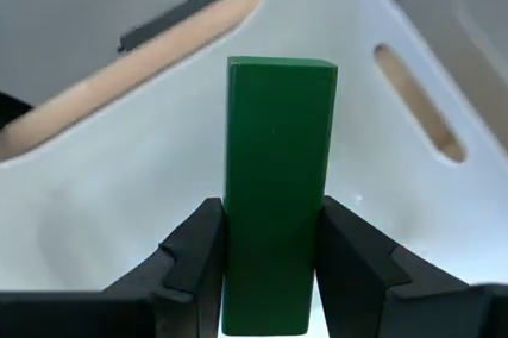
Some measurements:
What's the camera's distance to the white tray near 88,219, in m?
Around 0.203m.
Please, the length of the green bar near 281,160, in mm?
Around 70mm.
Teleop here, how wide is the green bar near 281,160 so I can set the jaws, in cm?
Around 2.3cm.
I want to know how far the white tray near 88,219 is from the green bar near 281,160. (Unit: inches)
Around 5.8in.
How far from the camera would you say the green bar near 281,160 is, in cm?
Around 9.1cm.
